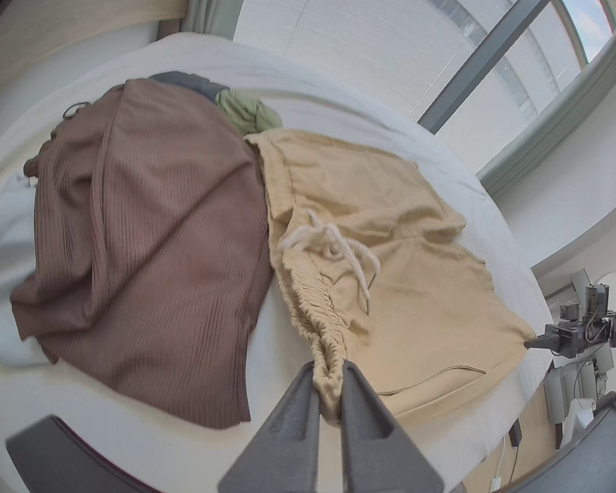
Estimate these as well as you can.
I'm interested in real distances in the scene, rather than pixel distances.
- spatial distance the spot at pixel 155,188 to the spot at pixel 375,288: 22 centimetres
- depth reading for the spot at pixel 155,188: 13 centimetres
- the spot at pixel 189,253 or the spot at pixel 247,219 farther away: the spot at pixel 247,219
- distance the spot at pixel 247,219 to the spot at pixel 189,253: 6 centimetres
- the spot at pixel 261,224 camera distance: 20 centimetres
- measured depth of the spot at pixel 267,216: 20 centimetres
- deeper of the spot at pixel 417,110 and the spot at pixel 375,288: the spot at pixel 417,110
